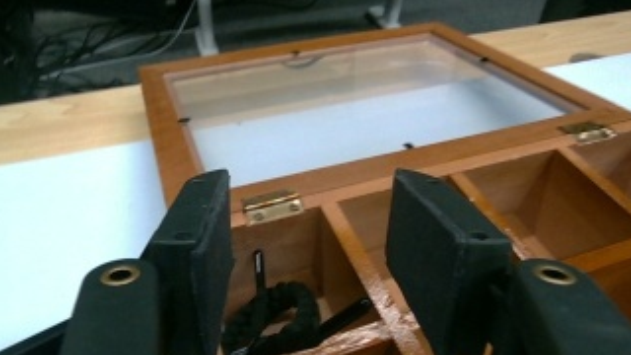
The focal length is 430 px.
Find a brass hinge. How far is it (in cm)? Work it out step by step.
Position in the image: (273, 206)
Endpoints: (246, 213), (299, 199)
Span in the image = √((299 - 246)² + (213 - 199)²) = 55 px
Physical span ≈ 2.4 cm
Distance from the camera = focal length × physical span / span in the image = 430 × 2.4 / 55 = 18.8 cm
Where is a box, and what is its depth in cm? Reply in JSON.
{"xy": [310, 115], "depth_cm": 29.5}
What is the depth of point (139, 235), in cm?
23.8
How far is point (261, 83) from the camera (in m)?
0.315
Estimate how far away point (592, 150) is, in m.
0.224
